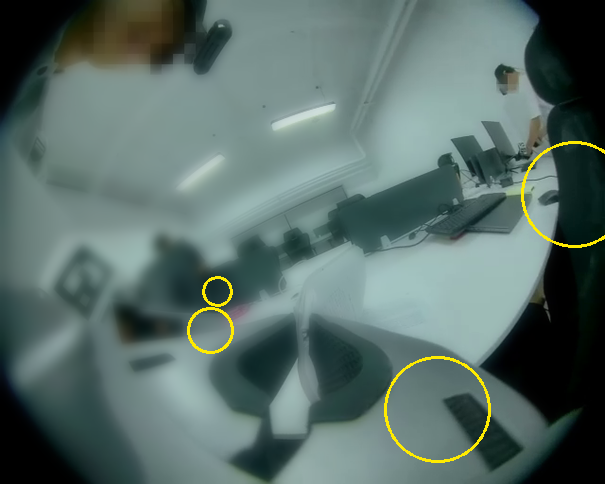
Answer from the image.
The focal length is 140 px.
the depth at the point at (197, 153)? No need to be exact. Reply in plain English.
Relative to the camera, the point at (197, 153) sits at a depth of 7ft.

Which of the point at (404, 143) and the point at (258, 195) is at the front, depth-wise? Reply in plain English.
Between the point at (404, 143) and the point at (258, 195), the one more in the foreground is the point at (404, 143).

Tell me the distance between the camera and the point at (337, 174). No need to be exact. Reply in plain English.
The point at (337, 174) sits 10ft from the camera.

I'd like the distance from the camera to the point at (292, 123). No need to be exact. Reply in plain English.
Relative to the camera, the point at (292, 123) sits at a depth of 7ft.

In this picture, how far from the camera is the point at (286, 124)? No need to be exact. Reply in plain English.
The camera sees the point at (286, 124) at a depth of 7ft.

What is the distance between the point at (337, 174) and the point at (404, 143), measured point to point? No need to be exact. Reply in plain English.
Between the point at (337, 174) and the point at (404, 143), the distance is 5ft.

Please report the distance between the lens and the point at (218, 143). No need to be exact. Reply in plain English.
The camera sees the point at (218, 143) at a depth of 7ft.

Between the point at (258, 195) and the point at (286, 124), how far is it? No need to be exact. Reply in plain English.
From the point at (286, 124) to the point at (258, 195) it is 6ft.

